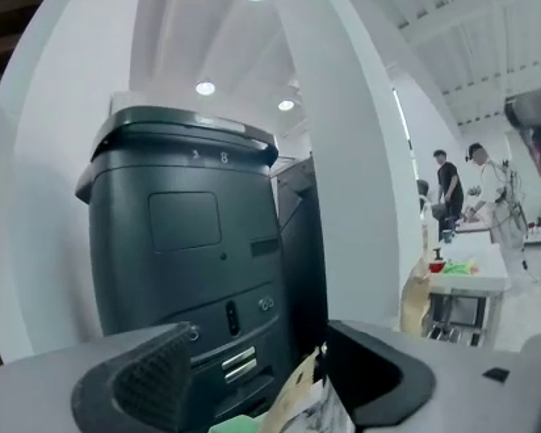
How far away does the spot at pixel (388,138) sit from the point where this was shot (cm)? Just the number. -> 45.3
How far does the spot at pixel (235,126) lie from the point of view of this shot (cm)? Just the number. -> 46.4
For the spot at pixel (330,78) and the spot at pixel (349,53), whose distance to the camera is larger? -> spot at pixel (330,78)
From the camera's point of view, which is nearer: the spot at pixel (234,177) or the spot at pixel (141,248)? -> spot at pixel (141,248)
